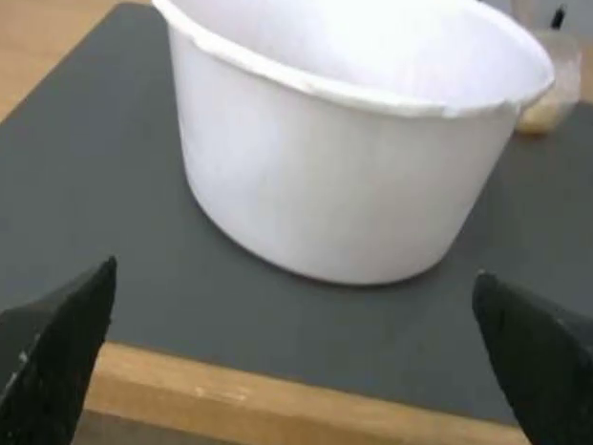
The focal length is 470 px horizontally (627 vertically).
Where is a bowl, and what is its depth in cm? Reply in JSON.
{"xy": [351, 94], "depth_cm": 18.2}
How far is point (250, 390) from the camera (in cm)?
21.1
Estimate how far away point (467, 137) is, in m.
0.20
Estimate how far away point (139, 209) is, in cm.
27.7
